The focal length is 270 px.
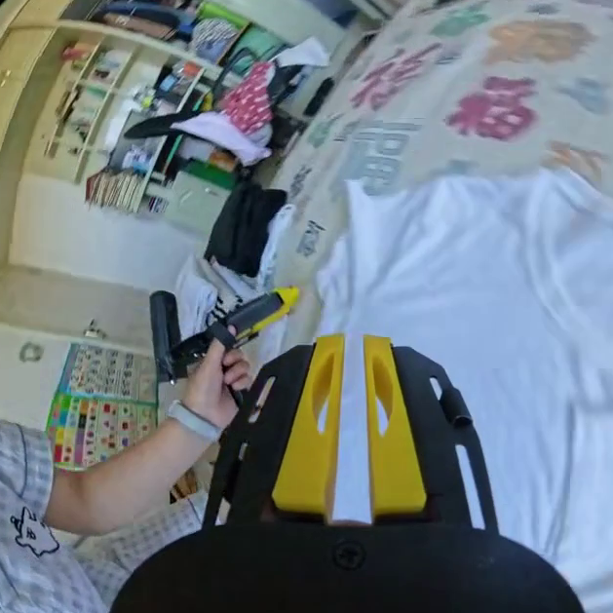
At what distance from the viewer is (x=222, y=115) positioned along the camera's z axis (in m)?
0.874

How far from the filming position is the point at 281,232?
0.525 meters

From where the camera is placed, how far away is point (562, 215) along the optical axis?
0.155 metres

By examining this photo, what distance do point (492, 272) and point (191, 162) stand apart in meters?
2.177

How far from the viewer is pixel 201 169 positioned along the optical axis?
6.062 feet

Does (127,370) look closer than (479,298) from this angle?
No

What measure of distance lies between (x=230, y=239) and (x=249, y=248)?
38 millimetres

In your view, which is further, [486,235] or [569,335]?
[486,235]

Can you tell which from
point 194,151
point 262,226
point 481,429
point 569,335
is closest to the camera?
point 569,335

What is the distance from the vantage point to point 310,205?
1.557 feet

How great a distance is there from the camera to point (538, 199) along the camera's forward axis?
175 mm

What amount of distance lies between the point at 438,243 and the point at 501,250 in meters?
0.069

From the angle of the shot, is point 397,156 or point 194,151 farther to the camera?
point 194,151

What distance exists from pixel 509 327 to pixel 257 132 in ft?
3.310

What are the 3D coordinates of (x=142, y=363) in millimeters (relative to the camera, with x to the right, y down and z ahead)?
(-1165, 354, 1751)

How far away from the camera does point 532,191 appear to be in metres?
0.181

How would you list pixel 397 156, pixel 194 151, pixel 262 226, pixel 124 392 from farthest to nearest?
pixel 194 151, pixel 124 392, pixel 262 226, pixel 397 156

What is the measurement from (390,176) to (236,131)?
0.780 meters

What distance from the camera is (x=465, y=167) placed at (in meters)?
0.246

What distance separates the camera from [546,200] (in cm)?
16.9

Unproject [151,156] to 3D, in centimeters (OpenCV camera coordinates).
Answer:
(-111.1, -106.2, 166.2)

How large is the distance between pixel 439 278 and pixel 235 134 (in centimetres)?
93.3

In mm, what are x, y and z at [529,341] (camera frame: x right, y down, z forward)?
(166, 22, 160)
